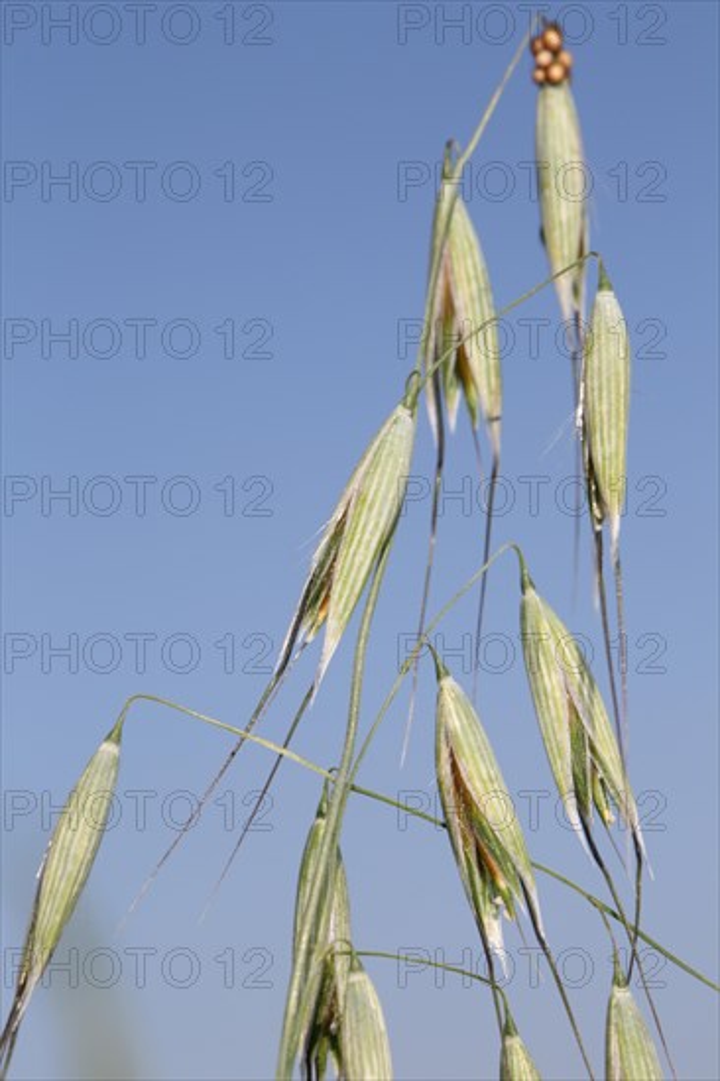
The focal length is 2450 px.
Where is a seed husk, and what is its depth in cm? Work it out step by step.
Location: (479, 816)
Edge pixels: (439, 663), (498, 950)
Span in the image = sqrt((498 - 439)^2 + (950 - 663)^2) = 293 px
Physical span ≈ 2.5 cm
Depth = focal length * physical span / span in the image = 2450 * 2.5 / 293 = 20.9 cm
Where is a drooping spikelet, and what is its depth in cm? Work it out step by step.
Location: (357, 537)
Edge pixels: (278, 667), (416, 392)
Span in the image = sqrt((416 - 278)^2 + (667 - 392)^2) = 308 px
Physical span ≈ 2.4 cm
Depth = focal length * physical span / span in the image = 2450 * 2.4 / 308 = 19.1 cm
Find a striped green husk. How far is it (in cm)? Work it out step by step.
Location: (608, 403)
Edge pixels: (602, 272), (614, 549)
Span in the image = sqrt((614 - 602)^2 + (549 - 272)^2) = 277 px
Physical span ≈ 2.3 cm
Depth = focal length * physical span / span in the image = 2450 * 2.3 / 277 = 20.3 cm
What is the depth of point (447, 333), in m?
0.198
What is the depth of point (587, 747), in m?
0.217
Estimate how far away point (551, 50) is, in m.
0.191
